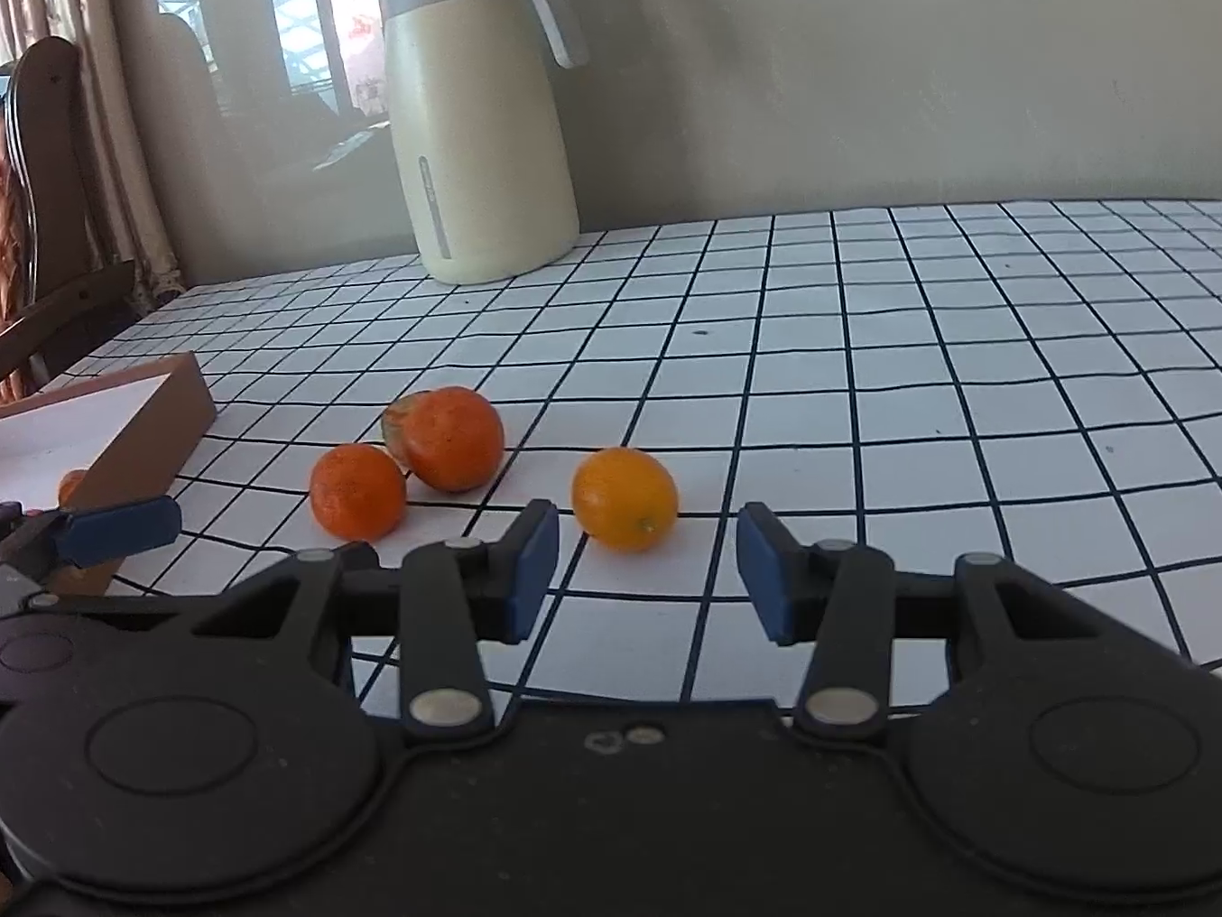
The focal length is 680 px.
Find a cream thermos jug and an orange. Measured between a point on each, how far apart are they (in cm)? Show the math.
Cream thermos jug: pixel (469, 91), depth ~ 44.1 cm
Orange: pixel (624, 495), depth ~ 21.0 cm
Offset across the image ~ 26.3 cm
Depth offset = 44.1 - 21.0 = 23.1 cm
Distance = sqrt(offset across the image**2 + depth offset**2) = sqrt(26.3**2 + 23.1**2) = 35.0 cm
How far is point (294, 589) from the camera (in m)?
0.08
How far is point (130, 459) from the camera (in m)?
0.26
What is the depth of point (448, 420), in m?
0.25
